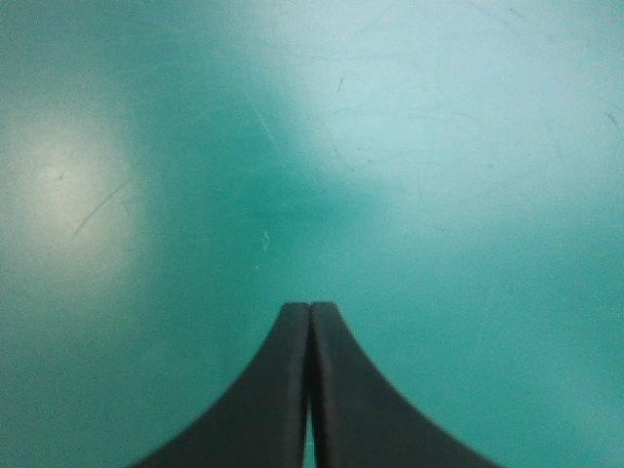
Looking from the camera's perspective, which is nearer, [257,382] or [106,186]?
[257,382]

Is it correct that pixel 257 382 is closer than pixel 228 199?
Yes

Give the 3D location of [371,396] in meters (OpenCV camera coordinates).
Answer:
(0.010, 0.029, 0.077)

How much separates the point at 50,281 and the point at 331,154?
0.128 m

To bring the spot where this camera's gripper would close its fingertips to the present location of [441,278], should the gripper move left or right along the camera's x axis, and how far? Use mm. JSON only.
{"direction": "right", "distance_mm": 57}

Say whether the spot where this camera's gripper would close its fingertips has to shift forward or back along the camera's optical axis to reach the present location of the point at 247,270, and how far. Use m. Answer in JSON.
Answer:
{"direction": "forward", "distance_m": 0.087}

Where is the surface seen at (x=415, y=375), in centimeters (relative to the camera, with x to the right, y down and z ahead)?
(5.0, 7.7, 22.3)

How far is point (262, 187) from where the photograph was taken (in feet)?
0.656

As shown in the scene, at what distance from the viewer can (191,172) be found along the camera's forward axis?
197 millimetres

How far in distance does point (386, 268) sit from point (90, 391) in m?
0.141

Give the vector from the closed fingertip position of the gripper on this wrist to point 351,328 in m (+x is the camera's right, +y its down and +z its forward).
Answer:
(0.018, 0.021, 0.096)

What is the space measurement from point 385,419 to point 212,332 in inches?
6.06

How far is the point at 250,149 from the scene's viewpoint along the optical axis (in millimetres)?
196

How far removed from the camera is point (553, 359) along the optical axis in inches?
8.91

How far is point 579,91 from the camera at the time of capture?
0.659 ft

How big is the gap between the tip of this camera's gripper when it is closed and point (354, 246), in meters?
0.092

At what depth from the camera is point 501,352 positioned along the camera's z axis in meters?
0.224

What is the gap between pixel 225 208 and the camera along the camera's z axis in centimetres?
20.1

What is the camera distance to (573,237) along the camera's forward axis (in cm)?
21.4

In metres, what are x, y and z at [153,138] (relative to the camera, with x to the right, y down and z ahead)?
(-0.062, -0.028, 0.193)

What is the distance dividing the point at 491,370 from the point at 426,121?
0.120 m

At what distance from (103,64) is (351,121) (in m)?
0.098

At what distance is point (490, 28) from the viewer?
19.3cm

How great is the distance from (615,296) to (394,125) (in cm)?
13.0
